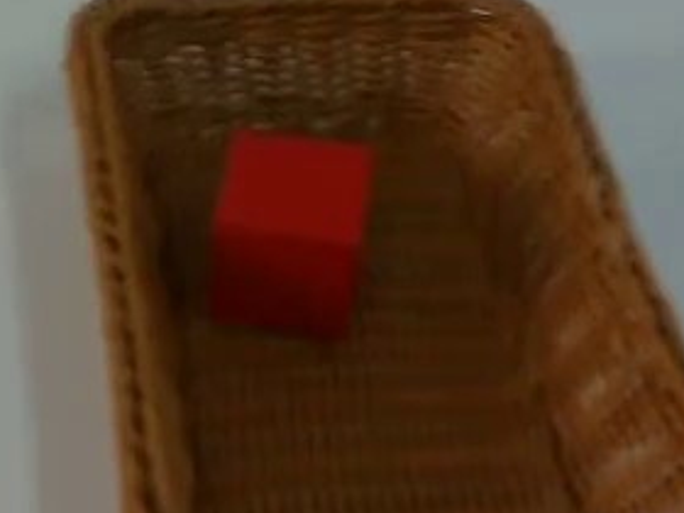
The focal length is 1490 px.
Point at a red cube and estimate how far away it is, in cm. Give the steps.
Location: (299, 191)
Opposite edges: (274, 327), (302, 139)
Size in pixels = sqrt((302 - 274)**2 + (327 - 139)**2) = 190 px
True size ~ 6.6 cm
Distance = focal length * true size / size in pixels = 1490 * 6.6 / 190 = 51.8 cm
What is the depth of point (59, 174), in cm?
59.8
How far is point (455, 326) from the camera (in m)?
0.542
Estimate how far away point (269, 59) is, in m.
0.592
